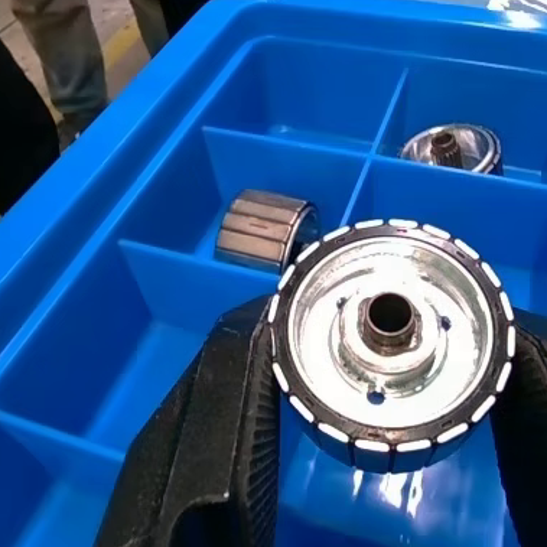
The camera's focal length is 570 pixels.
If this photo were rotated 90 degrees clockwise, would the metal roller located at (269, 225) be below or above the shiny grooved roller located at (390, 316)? above
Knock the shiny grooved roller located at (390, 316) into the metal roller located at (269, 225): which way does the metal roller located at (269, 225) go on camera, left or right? left
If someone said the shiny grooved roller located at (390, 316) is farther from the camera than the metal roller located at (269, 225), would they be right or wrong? wrong
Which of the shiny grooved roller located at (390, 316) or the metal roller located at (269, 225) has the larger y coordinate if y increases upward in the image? the metal roller
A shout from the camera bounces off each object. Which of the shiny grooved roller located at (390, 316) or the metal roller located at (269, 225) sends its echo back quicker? the shiny grooved roller
